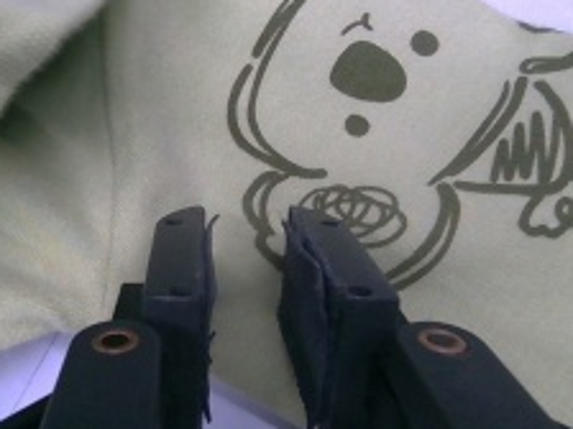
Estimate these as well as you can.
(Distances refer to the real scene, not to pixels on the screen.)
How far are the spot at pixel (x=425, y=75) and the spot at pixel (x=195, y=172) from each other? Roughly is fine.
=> 0.06 metres
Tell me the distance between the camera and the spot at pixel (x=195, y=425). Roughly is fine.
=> 0.07 metres
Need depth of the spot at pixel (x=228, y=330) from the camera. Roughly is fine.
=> 0.09 metres
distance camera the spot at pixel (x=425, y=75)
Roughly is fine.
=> 0.12 metres
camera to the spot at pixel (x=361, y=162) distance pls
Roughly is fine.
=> 0.10 metres
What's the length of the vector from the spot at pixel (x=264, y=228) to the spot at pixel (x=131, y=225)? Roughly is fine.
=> 0.02 metres
